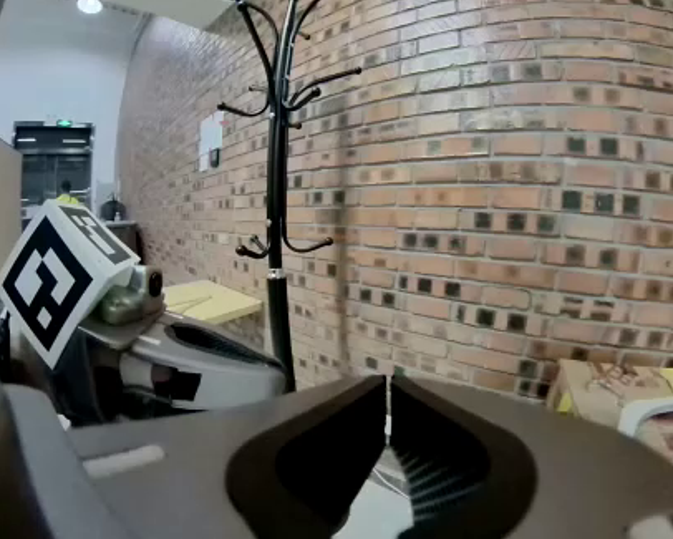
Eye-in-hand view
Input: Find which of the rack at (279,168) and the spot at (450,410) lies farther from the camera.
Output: the rack at (279,168)
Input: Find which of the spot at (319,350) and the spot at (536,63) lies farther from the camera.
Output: the spot at (319,350)
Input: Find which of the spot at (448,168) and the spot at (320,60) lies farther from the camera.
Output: the spot at (320,60)
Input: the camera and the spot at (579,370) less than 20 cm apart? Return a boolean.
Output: false
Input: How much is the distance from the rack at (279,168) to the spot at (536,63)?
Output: approximately 64.8 cm
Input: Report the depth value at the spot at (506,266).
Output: approximately 49.6 cm
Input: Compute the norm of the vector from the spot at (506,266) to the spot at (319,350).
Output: approximately 72.5 cm
